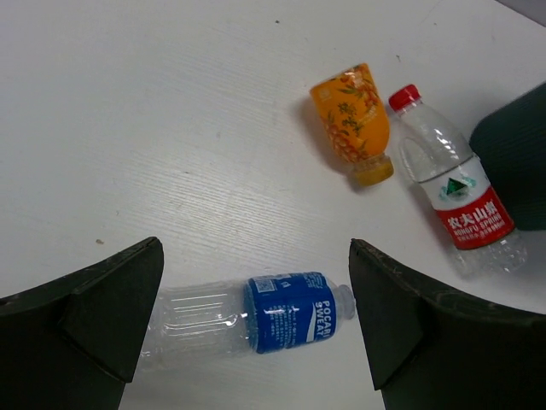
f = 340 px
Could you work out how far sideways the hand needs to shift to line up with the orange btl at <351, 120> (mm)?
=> Right: 86 mm
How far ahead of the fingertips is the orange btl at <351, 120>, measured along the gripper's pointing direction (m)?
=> 0.187 m
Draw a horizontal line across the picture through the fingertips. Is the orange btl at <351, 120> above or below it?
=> Above
